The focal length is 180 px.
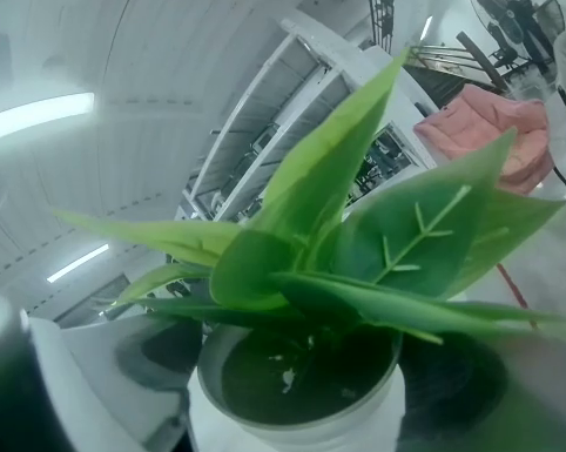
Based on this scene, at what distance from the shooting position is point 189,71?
1.447 metres

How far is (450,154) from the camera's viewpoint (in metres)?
0.748

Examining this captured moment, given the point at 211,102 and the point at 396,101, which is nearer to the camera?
the point at 396,101

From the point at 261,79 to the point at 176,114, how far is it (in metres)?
1.398

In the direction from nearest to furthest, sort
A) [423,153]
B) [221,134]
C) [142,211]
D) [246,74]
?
[423,153]
[221,134]
[246,74]
[142,211]

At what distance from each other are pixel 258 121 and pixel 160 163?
6.129ft

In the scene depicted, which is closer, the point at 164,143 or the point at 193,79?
the point at 193,79

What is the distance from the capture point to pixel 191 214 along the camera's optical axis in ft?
17.542

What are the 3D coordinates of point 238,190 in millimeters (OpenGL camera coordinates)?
(-396, 314, -1552)

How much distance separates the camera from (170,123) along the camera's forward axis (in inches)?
75.53

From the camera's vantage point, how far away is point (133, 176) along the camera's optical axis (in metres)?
2.150

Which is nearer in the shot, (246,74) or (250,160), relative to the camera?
(250,160)

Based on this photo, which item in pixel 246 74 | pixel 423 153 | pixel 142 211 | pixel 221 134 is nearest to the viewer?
pixel 423 153

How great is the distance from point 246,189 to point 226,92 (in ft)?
5.144

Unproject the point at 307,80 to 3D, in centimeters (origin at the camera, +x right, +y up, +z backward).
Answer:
(21.1, 139.4, -139.2)

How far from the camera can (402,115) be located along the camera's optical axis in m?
1.025

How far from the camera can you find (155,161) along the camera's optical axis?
2.277 meters

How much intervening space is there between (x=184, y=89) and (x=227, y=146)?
103.8 centimetres

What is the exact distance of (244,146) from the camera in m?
1.807

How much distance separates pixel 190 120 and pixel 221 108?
469 millimetres

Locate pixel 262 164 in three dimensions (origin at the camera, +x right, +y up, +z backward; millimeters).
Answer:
(-173, 503, -1412)

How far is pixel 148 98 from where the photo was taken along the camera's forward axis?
4.558 feet

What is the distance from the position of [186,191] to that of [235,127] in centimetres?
102.8
